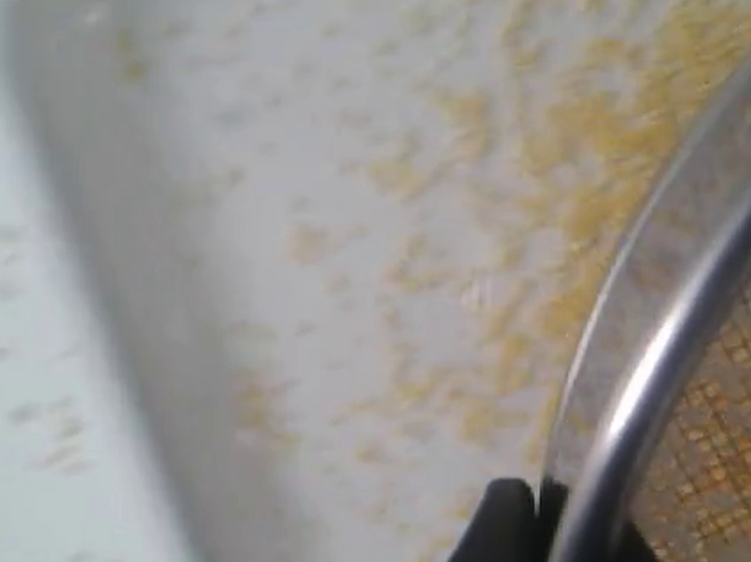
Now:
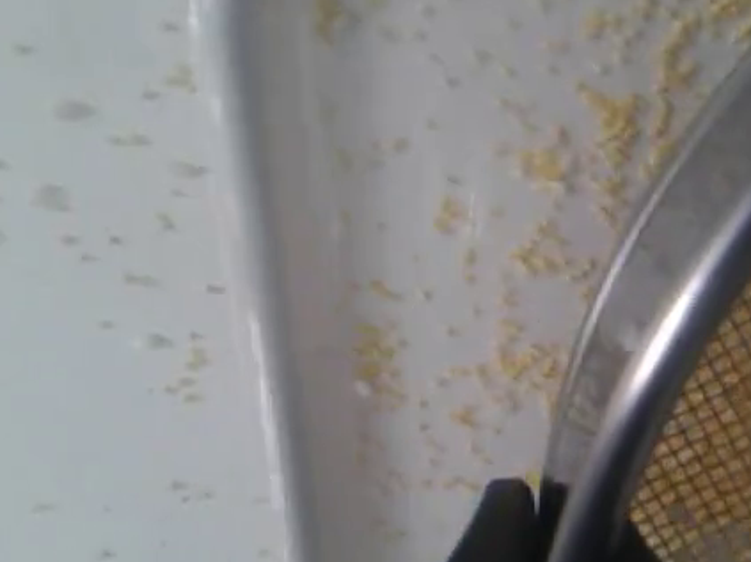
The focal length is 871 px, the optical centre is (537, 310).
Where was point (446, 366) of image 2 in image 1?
[334, 401]
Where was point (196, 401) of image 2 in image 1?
[77, 475]
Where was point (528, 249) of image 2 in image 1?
[399, 267]
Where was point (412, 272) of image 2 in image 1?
[276, 308]
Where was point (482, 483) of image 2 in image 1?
[399, 517]
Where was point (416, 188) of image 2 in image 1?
[261, 220]
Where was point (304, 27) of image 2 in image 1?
[104, 72]
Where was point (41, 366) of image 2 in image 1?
out of view
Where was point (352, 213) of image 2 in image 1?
[197, 257]
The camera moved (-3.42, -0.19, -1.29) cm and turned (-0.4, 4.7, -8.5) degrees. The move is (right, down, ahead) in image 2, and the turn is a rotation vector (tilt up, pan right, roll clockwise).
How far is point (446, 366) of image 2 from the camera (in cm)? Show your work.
Same point in image 1: (334, 401)
Lens distortion: small
Corrected for the turn = (334, 401) rotated by (0.4, -4.7, 8.5) degrees = (246, 360)
Disparity in x = 246 - 446 = -200 px
Pixels from centre = 246 - 537 = -291 px
Depth = (focal length × move right - pixels from centre × move ahead) / disparity = (871 × (-3.42) - (-291) × (-1.29)) / (-200) = (-2978.82 - 375.39) / (-200) = -3354.21 / (-200) = 16.8 cm
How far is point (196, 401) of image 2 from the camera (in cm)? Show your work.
Same point in image 1: (77, 475)
Lens distortion: small
Corrected for the turn = (77, 475) rotated by (0.4, -4.7, 8.5) degrees = (-38, 398)
Disparity in x = -38 - 196 = -234 px
Pixels from centre = -38 - 537 = -575 px
Depth = (focal length × move right - pixels from centre × move ahead) / disparity = (871 × (-3.42) - (-575) × (-1.29)) / (-234) = (-2978.82 - 741.75) / (-234) = -3720.57 / (-234) = 15.9 cm
